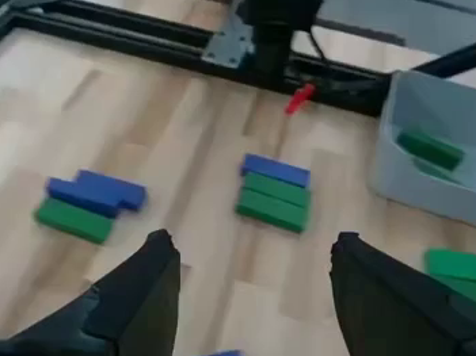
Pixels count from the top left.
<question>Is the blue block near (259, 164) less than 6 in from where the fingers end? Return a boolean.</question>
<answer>False</answer>
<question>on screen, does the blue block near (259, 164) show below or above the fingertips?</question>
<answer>Above</answer>
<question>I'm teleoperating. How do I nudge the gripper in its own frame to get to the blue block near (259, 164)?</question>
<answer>Right 1.4 in, down 3.9 in, forward 14.4 in</answer>
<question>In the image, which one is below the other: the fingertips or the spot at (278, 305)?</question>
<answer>The spot at (278, 305)</answer>
